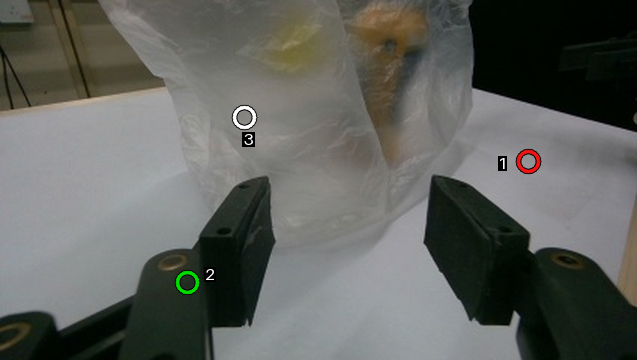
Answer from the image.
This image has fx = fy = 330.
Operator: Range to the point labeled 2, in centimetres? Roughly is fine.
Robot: About 6 centimeters.
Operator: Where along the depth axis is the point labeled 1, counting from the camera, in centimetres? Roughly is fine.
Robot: About 35 centimeters.
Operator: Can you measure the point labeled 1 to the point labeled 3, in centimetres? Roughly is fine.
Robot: About 32 centimeters.
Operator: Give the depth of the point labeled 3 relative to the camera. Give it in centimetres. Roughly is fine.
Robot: About 18 centimeters.
